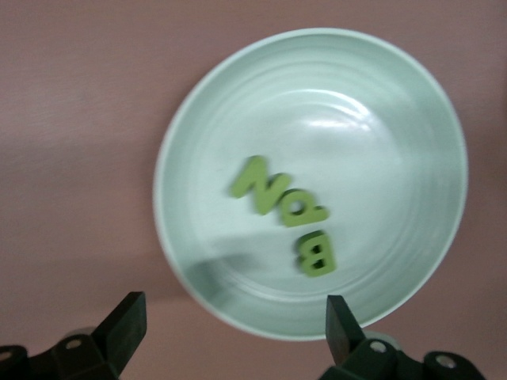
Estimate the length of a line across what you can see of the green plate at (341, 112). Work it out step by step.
Physical size ~ 19.8 cm
Edge pixels: (157, 227), (464, 139)
Size in the image = sqrt((464 - 157)**2 + (227 - 139)**2) = 319 px
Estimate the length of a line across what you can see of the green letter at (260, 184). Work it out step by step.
Physical size ~ 3.0 cm
Edge pixels: (241, 172), (279, 197)
Size in the image = sqrt((279 - 241)**2 + (197 - 172)**2) = 45 px
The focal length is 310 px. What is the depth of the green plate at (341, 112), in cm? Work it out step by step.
Distance = focal length * physical size / size in the image = 310 * 19.8 / 319 = 19.2 cm
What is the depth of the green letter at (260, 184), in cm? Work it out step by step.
Distance = focal length * physical size / size in the image = 310 * 3.0 / 45 = 20.7 cm
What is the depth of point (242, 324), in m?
0.202
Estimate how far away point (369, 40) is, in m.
0.172
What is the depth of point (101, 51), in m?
0.183
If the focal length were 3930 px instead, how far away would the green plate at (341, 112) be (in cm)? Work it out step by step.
Distance = focal length * physical size / size in the image = 3930 * 19.8 / 319 = 243.9 cm
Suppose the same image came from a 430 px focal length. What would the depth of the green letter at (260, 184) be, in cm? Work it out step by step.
Distance = focal length * physical size / size in the image = 430 * 3.0 / 45 = 28.7 cm
